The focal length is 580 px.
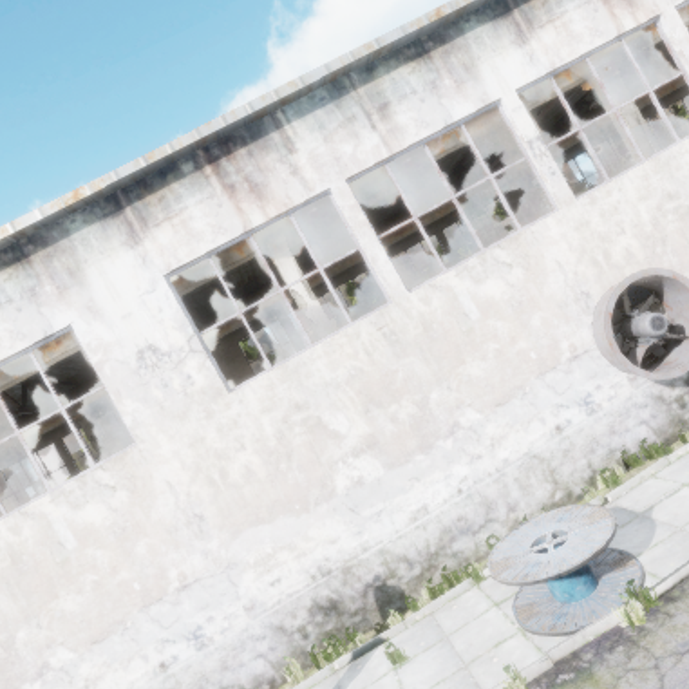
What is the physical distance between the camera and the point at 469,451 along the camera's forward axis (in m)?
11.7

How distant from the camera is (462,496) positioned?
11.6 meters

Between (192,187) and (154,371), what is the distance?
3.70 m

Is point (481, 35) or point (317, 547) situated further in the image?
point (481, 35)

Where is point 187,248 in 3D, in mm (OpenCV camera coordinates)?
(-3102, -1878, 11304)

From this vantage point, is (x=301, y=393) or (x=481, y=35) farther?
(x=481, y=35)

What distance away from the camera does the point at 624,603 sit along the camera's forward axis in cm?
811

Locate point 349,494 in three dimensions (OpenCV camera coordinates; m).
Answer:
(0.09, 2.95, 11.34)

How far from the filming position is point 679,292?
12023mm

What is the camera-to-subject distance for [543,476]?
38.7 feet

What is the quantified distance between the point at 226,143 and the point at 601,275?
813 centimetres

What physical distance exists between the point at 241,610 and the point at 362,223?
793cm

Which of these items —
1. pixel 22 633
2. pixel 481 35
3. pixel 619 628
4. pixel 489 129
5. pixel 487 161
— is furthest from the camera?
pixel 487 161

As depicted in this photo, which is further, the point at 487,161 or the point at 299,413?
the point at 487,161

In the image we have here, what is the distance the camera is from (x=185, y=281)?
14.1 m

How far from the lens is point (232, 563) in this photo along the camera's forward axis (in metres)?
11.0

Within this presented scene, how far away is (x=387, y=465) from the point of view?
1146 centimetres

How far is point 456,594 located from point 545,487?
9.30ft

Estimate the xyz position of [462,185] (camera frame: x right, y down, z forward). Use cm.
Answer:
(622, -849, 3122)

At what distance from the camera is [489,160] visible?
3073cm

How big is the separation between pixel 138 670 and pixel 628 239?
42.6 ft

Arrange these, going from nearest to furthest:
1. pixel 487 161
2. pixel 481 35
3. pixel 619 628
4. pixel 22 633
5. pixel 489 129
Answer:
pixel 619 628 → pixel 22 633 → pixel 481 35 → pixel 489 129 → pixel 487 161

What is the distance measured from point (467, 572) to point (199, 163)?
30.9 ft
